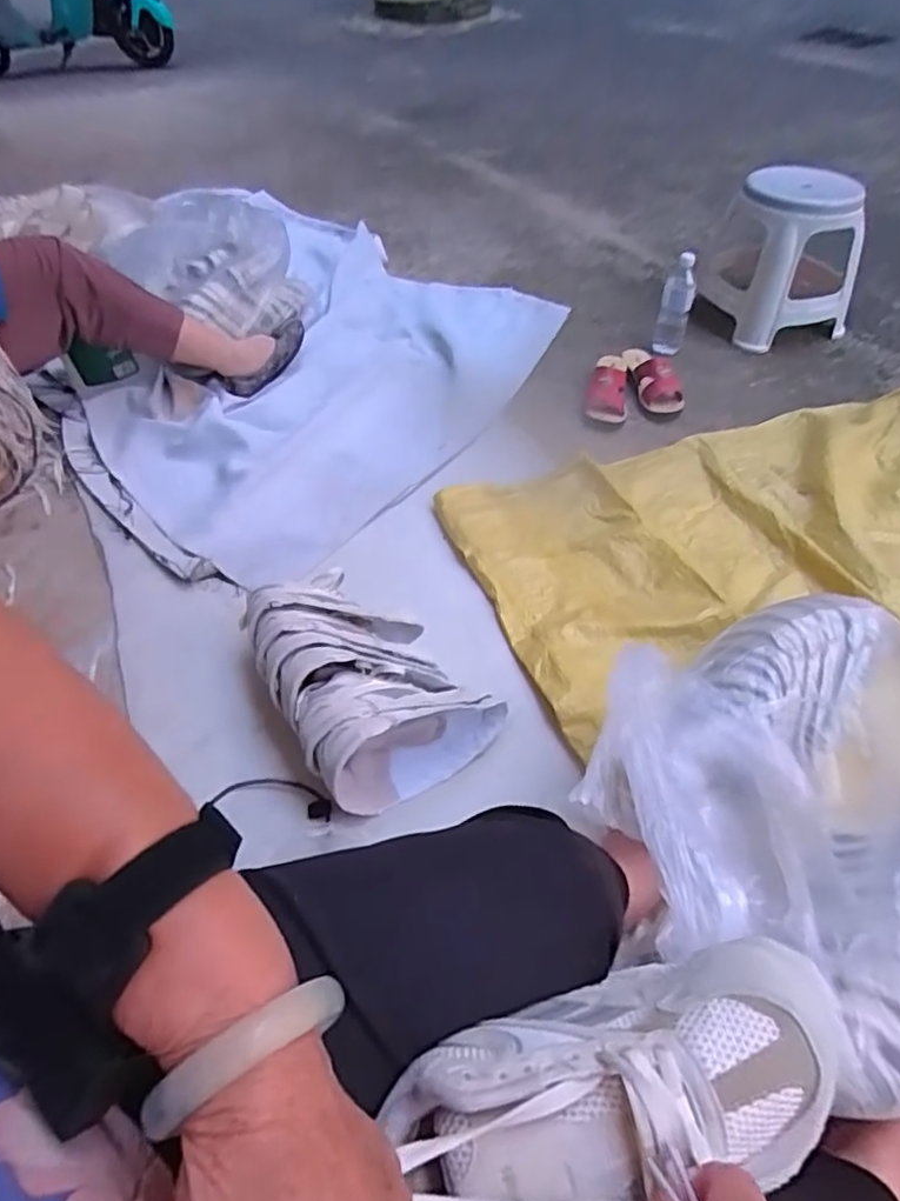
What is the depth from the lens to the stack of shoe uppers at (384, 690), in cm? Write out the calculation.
Edges: (318, 574), (436, 785)
Real size across the line of sight ~ 30.8 cm
Size in the image = sqrt((436 - 318)**2 + (785 - 574)**2) = 242 px
Focal length ~ 670 px
Distance = focal length * real size / size in the image = 670 * 30.8 / 242 = 85.3 cm
